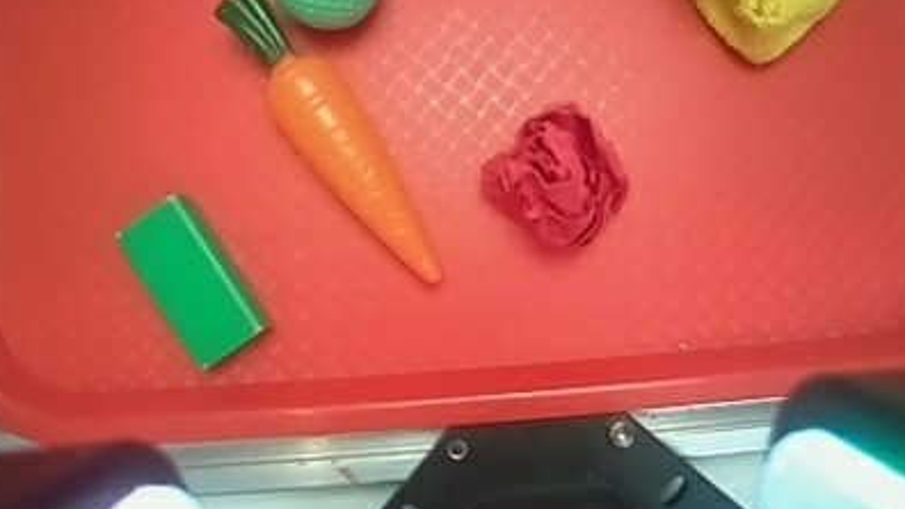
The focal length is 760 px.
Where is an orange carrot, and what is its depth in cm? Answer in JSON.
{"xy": [350, 154], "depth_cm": 26.8}
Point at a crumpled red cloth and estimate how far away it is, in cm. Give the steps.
Location: (556, 176)
Edge pixels: (517, 137), (604, 225)
Apparent size = √((604 - 517)² + (225 - 137)²) = 124 px
True size ≈ 4.3 cm
Distance = focal length · true size / apparent size = 760 · 4.3 / 124 = 26.4 cm
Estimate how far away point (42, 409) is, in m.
0.267
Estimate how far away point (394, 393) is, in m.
0.271
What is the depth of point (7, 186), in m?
0.279
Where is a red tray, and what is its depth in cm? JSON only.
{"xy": [716, 325], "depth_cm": 28.3}
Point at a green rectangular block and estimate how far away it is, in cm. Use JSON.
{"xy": [193, 281], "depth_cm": 27.1}
